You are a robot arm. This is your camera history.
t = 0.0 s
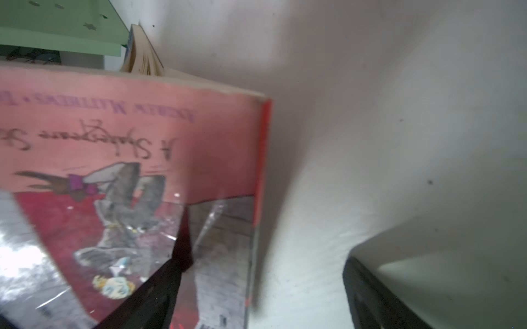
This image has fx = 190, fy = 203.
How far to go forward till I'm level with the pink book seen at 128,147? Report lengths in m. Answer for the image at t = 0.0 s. approximately 0.009 m
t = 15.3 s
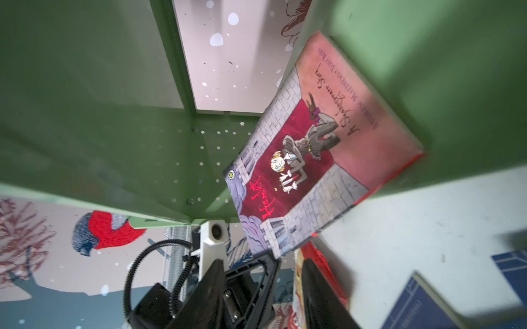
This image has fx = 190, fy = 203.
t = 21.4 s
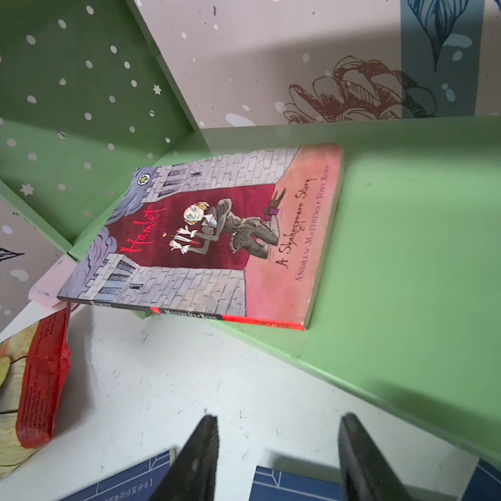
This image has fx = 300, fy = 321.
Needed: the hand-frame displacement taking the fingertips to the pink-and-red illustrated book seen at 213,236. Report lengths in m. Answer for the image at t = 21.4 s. left: 0.045 m / up: 0.012 m / forward: 0.123 m
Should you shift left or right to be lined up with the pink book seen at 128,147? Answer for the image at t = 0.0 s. left
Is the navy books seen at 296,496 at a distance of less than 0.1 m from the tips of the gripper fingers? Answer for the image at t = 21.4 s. nope
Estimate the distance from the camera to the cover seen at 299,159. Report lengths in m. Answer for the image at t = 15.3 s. approximately 0.169 m
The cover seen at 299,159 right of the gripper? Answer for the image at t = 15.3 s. yep
